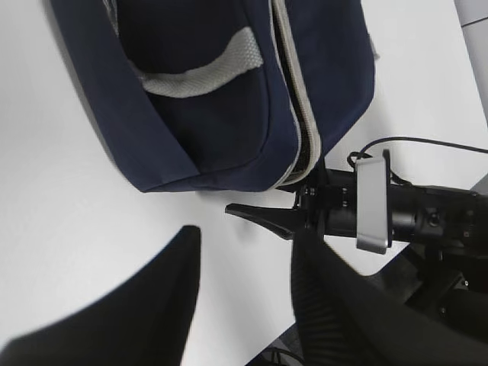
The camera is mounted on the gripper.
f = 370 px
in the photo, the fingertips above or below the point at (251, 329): above
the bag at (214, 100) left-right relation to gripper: left
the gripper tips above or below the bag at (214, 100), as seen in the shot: below
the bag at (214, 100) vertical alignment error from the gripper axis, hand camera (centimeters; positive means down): -3.5
